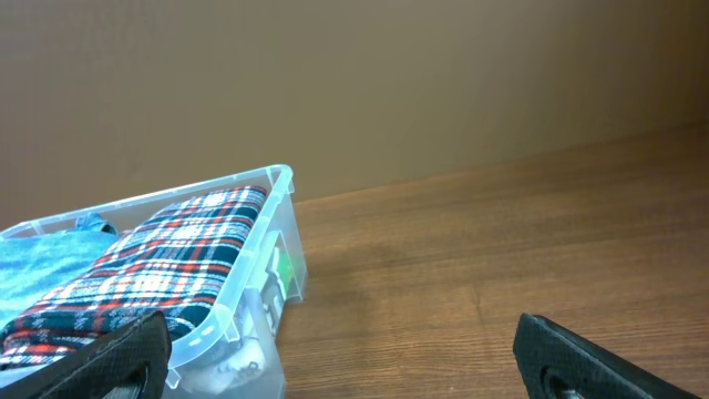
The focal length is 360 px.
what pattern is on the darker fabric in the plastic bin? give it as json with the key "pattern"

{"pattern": "plaid"}

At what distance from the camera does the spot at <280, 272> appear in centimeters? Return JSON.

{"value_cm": 34.3}

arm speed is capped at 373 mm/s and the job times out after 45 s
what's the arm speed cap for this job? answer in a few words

373 mm/s

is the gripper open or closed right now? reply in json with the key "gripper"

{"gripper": "open"}

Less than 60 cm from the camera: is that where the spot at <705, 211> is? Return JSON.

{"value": true}

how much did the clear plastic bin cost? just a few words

can't tell from a photo

